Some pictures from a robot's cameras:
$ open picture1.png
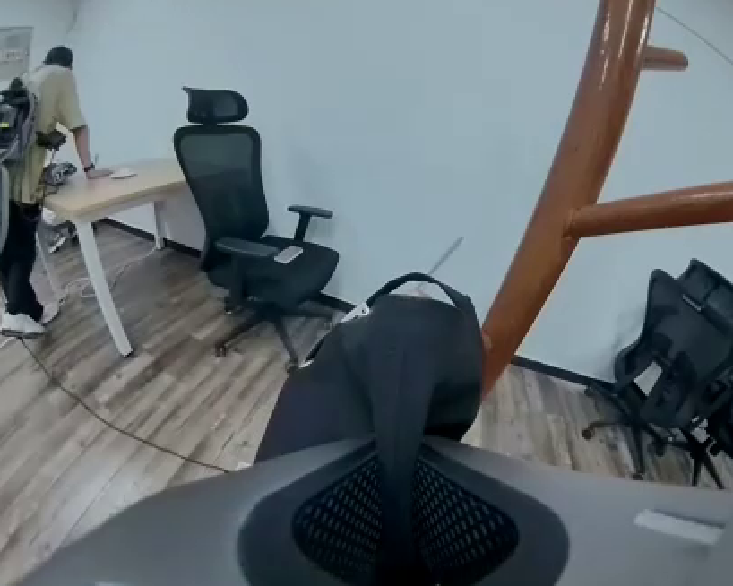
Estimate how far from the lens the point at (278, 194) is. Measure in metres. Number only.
1.54
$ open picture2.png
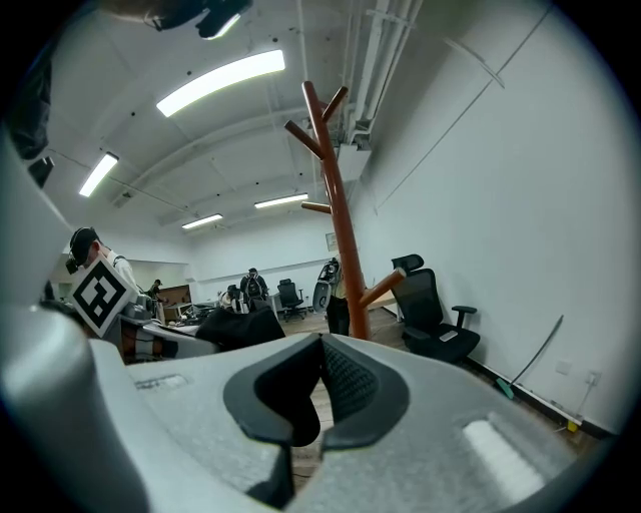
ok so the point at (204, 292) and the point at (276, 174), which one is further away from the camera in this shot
point at (204, 292)
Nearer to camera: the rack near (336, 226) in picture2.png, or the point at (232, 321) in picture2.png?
point at (232, 321) in picture2.png
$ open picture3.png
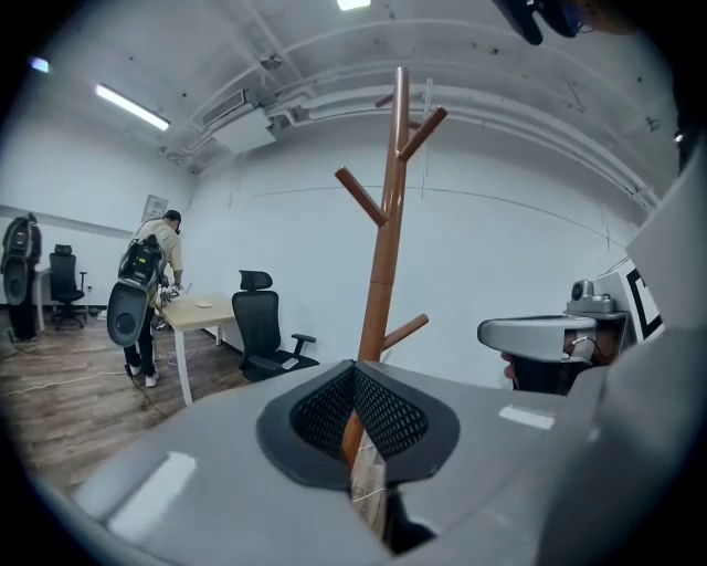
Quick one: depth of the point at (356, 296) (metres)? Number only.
1.49
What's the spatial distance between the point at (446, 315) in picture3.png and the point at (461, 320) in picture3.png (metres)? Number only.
0.13
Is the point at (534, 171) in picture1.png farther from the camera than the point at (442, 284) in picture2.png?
no
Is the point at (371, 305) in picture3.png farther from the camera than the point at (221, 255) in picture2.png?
no
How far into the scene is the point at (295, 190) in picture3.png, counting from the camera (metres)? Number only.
1.73
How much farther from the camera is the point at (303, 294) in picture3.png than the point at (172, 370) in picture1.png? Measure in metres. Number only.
0.48
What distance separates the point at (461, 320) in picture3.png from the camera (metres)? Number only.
1.25
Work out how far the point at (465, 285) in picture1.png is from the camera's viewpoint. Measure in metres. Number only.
1.44
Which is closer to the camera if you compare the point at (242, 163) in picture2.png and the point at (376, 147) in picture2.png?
point at (376, 147) in picture2.png
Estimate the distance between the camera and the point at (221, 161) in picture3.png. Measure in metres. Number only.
2.25
